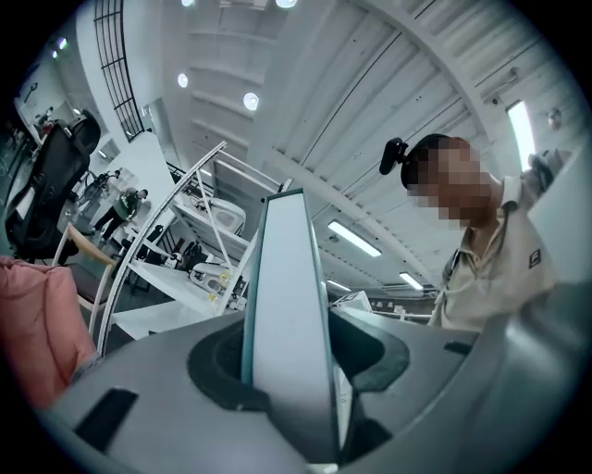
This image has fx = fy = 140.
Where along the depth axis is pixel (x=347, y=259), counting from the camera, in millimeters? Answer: Pixel (x=347, y=259) sits about 3798mm away.
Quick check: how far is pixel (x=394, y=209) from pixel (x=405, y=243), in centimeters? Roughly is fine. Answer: roughly 96cm
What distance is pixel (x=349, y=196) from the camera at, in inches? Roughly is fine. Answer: The camera is 80in from pixel (x=349, y=196).
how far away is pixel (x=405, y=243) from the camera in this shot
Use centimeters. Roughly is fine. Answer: Pixel (x=405, y=243) sits about 233cm away.
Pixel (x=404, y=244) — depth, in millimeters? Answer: 2375mm.
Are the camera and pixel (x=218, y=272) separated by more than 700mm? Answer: yes
